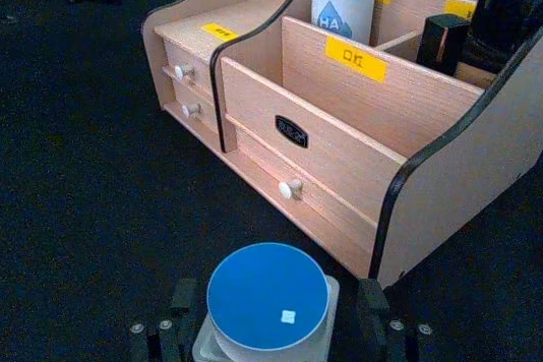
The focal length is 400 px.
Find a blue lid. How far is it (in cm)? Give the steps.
Location: (266, 291)
Edges: (207, 296), (327, 296)
Size in pixels = 327 - 207 = 120 px
Physical size ≈ 5.1 cm
Distance from the camera = focal length × physical size / size in pixels = 400 × 5.1 / 120 = 17.0 cm
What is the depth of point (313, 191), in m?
0.261
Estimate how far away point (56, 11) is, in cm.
67.6
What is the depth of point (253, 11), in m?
0.373
